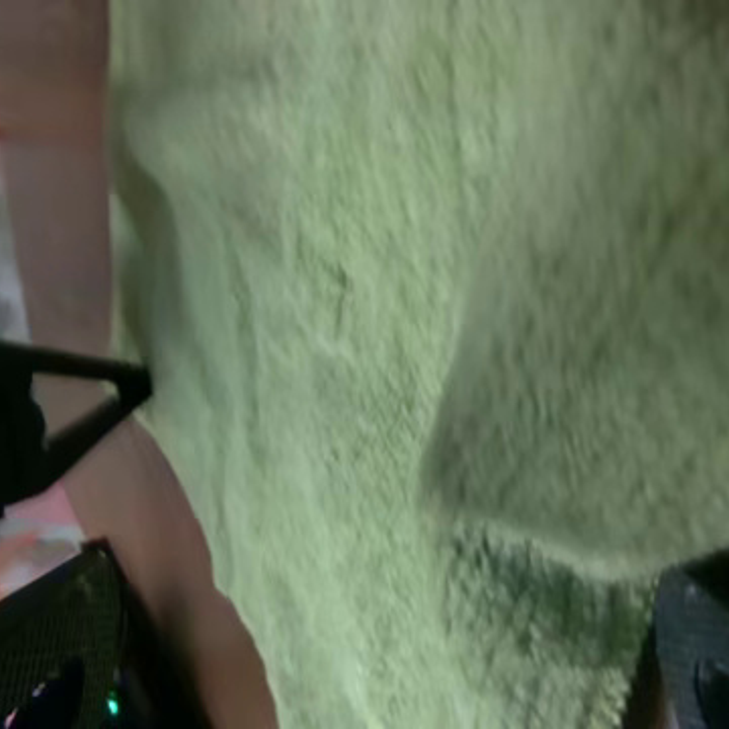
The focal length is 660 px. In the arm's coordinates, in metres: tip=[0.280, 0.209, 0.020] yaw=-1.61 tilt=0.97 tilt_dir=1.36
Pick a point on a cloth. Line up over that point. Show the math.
Cloth: at (410, 264)
Spot straight below the gripper: (527, 539)
Error right in the image ≈ -0.038 m
Error up in the image ≈ 0.043 m
Image right, in the arm's axes = (cos(yaw), sin(yaw)) = (cos(-1.61), sin(-1.61)) = (-0.039, -0.999)
Image up, in the arm's axes = (-sin(yaw), cos(yaw)) = (0.999, -0.039)
Move = error right · image right + error up · image up = -0.038 · (-0.039, -0.999) + 0.043 · (0.999, -0.039) = (0.044, 0.036) m
New position = tip + move = (0.280, 0.209) + (0.044, 0.036) = (0.324, 0.245) m
Distance to move = √(0.044² + 0.036²) = 0.057 m
Lined up before the move (within 0.02 m)? 0.057 ≥ 0.02, so no
